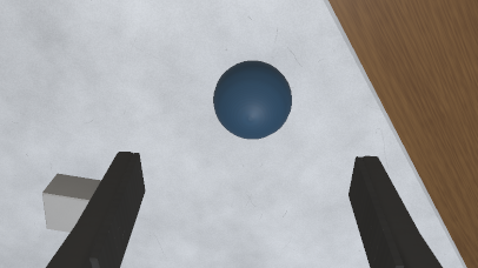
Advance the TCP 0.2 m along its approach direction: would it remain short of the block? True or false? false
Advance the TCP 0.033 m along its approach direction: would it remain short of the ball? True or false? true
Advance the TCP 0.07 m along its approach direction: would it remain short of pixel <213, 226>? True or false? true
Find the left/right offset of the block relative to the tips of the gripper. left 0.109 m
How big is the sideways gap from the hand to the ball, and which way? right 0.002 m
